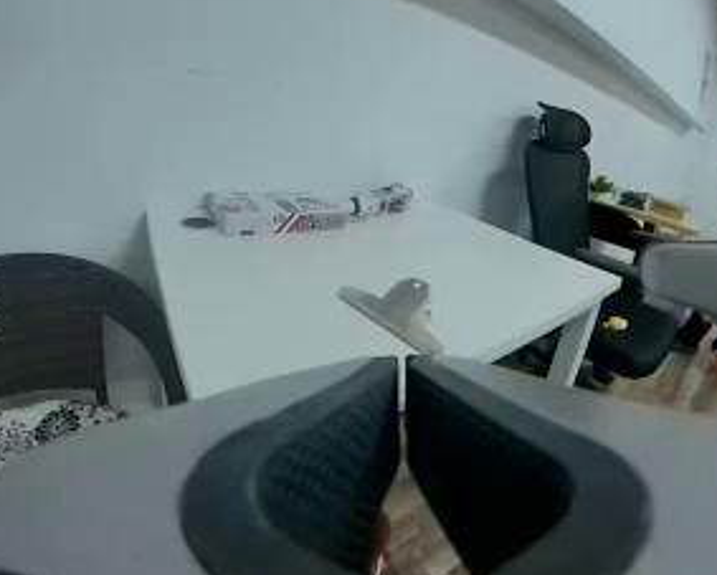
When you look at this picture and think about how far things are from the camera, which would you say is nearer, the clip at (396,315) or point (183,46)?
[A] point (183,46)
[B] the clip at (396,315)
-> B
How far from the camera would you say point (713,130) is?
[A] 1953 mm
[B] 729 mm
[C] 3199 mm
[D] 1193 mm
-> C
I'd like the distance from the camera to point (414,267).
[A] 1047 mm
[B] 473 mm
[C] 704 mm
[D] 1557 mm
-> C
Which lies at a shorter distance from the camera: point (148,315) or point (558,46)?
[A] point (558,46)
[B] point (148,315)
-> B
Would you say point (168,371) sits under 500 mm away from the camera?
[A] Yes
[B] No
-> B
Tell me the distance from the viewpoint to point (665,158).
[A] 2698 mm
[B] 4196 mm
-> A
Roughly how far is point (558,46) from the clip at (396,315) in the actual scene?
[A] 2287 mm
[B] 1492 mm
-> B
